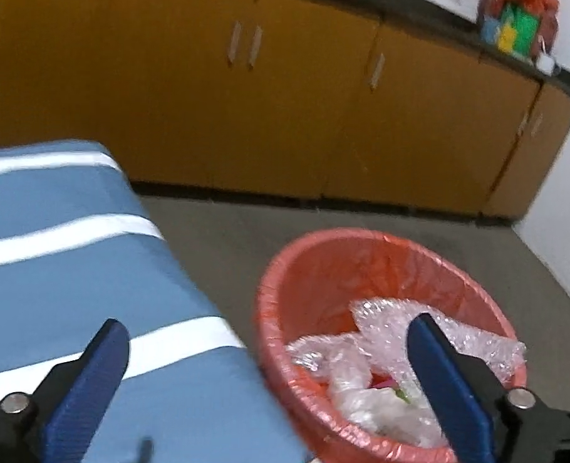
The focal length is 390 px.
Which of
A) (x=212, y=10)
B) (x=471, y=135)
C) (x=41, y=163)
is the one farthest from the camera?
(x=471, y=135)

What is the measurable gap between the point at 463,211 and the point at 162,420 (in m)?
1.610

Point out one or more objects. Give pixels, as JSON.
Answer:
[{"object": "clear plastic bag", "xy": [364, 391]}]

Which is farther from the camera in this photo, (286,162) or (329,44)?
(286,162)

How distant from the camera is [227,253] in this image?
1.106 metres

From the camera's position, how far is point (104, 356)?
90 mm

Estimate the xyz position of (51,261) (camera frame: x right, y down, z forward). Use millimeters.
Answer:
(-190, 26, 274)

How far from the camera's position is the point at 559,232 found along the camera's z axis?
147.5cm

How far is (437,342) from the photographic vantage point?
0.096m

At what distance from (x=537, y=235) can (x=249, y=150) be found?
1442mm

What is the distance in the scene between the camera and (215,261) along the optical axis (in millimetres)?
1068

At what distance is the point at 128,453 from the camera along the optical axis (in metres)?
0.183

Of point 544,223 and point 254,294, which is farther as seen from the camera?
point 544,223

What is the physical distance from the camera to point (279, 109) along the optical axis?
1100mm

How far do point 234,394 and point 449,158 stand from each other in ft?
4.427

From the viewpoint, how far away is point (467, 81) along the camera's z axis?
1157 mm

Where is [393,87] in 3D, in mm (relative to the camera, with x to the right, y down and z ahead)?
(344, -450, 1125)

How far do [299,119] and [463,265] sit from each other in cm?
82.0
